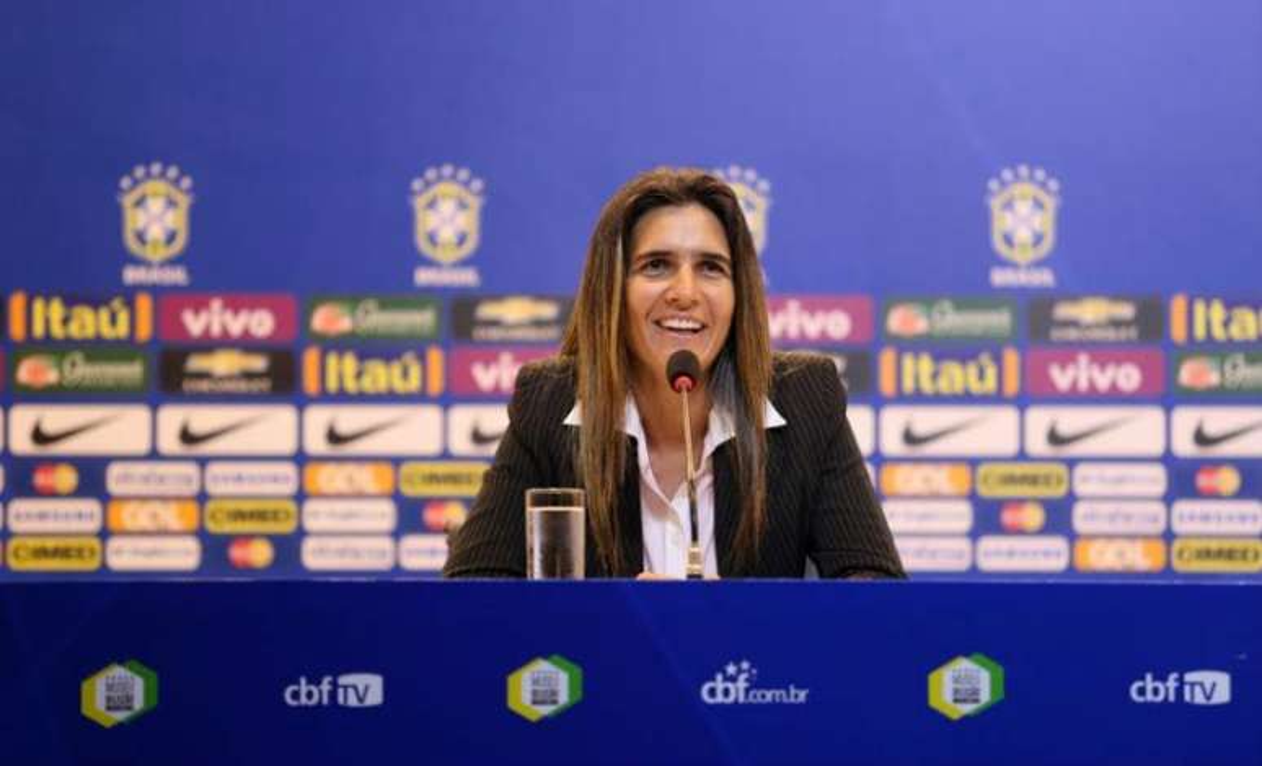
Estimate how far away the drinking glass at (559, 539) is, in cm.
440.6
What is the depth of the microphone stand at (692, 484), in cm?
467.6
